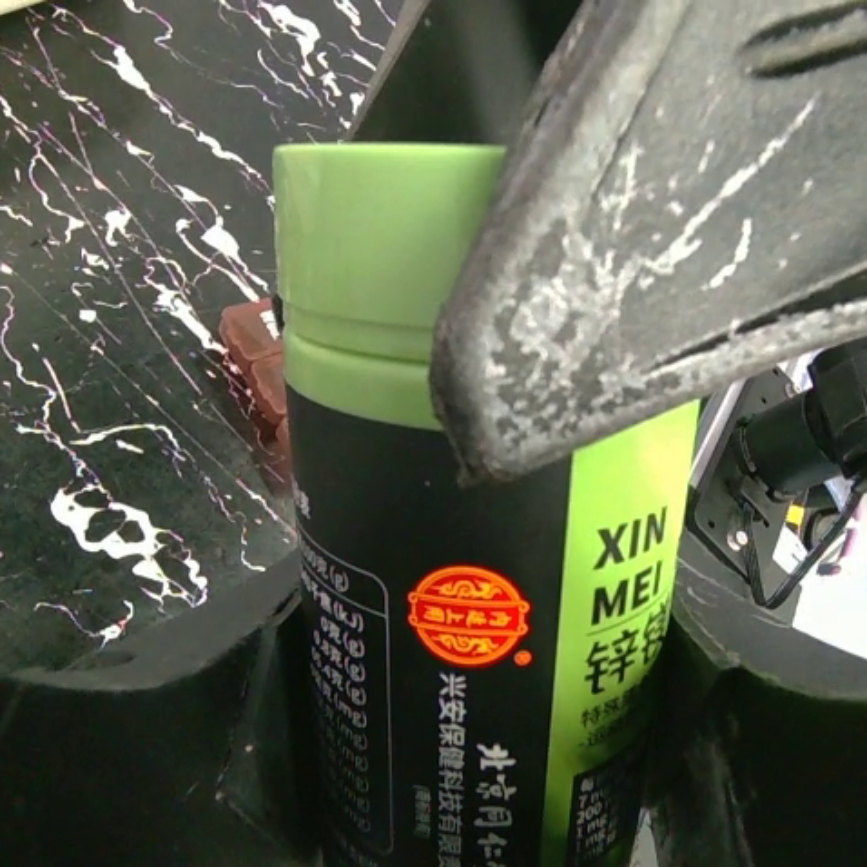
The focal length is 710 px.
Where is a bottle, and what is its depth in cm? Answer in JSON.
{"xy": [487, 621], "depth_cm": 7.5}
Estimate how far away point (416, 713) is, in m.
0.082
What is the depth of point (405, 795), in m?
0.087
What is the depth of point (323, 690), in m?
0.091
